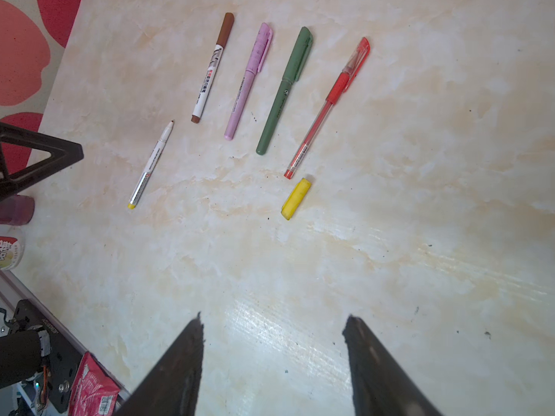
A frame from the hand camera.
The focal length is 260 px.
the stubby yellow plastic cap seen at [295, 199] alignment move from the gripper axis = right: 2cm, down: 4cm
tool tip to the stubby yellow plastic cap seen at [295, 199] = 17cm
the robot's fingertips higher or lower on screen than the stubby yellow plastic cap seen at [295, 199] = lower
